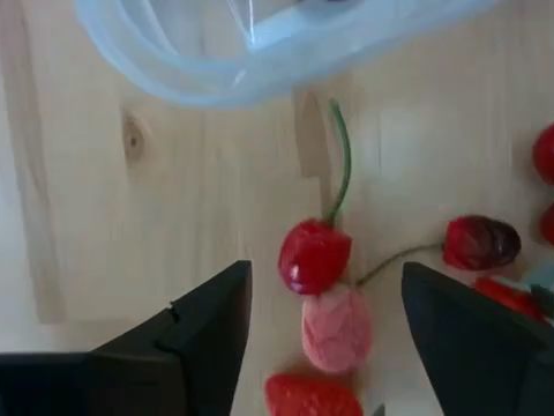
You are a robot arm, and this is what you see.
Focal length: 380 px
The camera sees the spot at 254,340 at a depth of 6 inches.
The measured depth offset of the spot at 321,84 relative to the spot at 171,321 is 3 inches.
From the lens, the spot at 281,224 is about 6 inches away.
